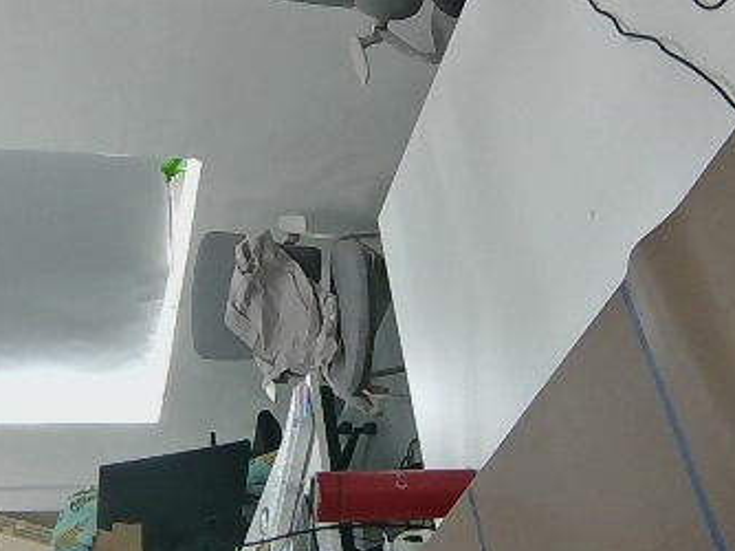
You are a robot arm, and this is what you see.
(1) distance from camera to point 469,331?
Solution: Around 4.8 feet.
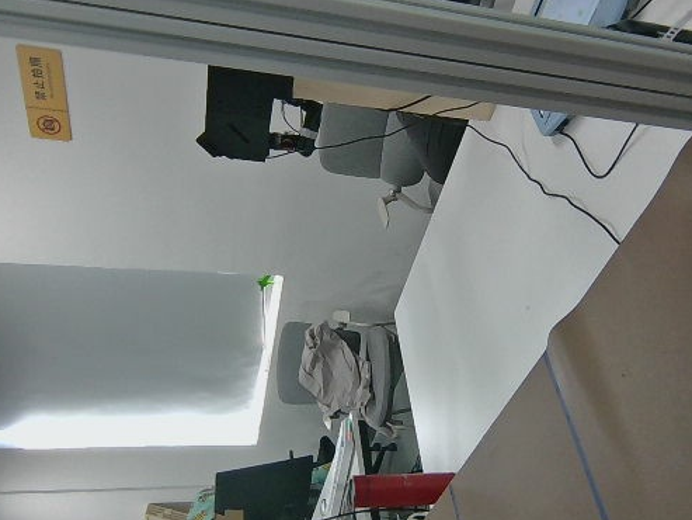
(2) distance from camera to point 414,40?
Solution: Around 1.5 feet.
